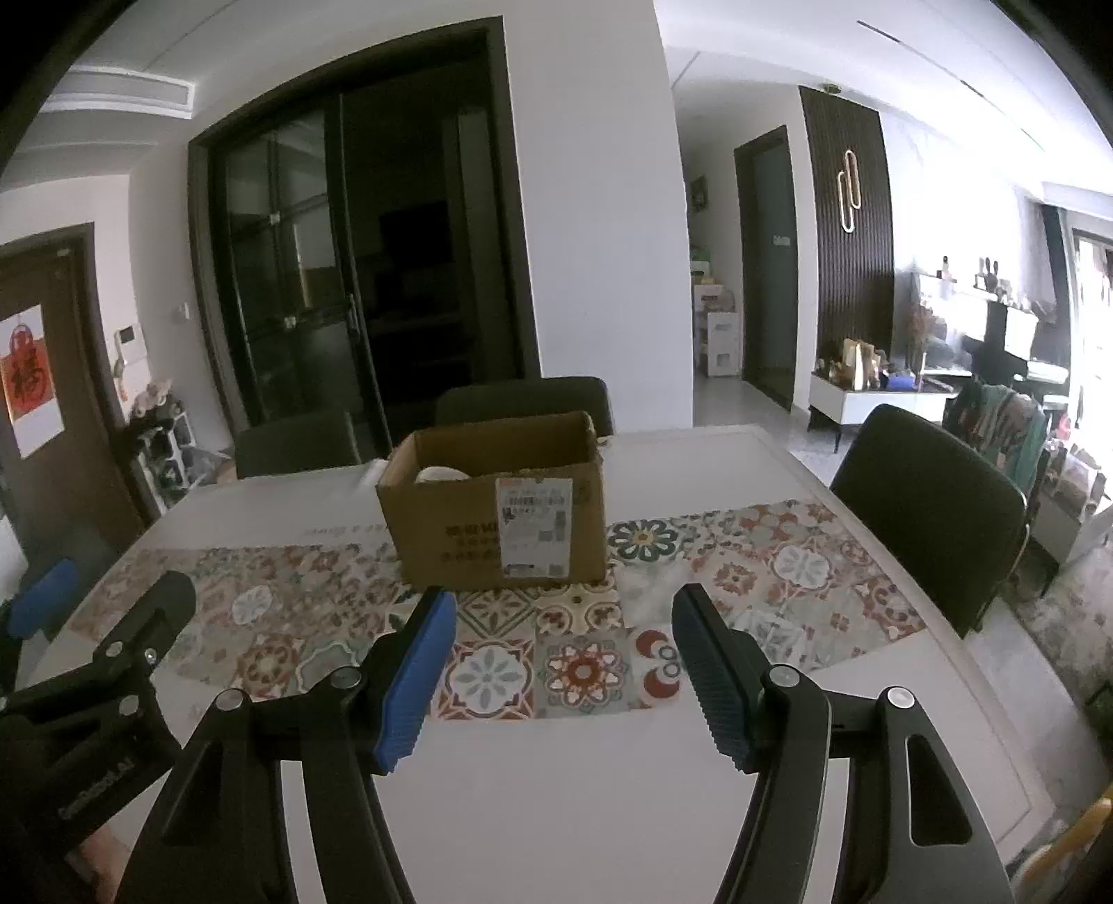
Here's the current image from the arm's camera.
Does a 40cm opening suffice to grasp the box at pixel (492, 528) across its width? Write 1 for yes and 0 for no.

1

